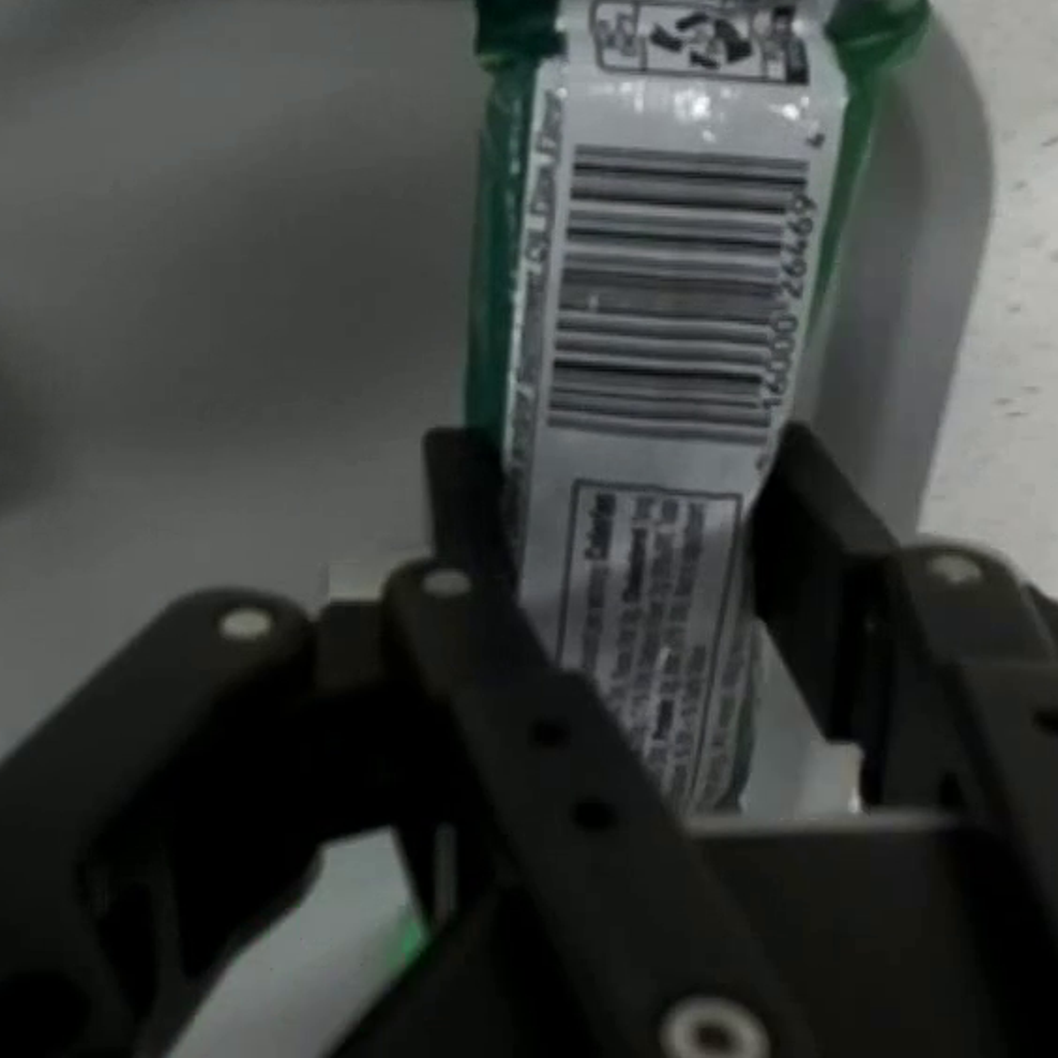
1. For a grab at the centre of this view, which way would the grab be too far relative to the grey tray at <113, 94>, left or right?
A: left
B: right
B
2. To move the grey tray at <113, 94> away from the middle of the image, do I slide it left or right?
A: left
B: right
A
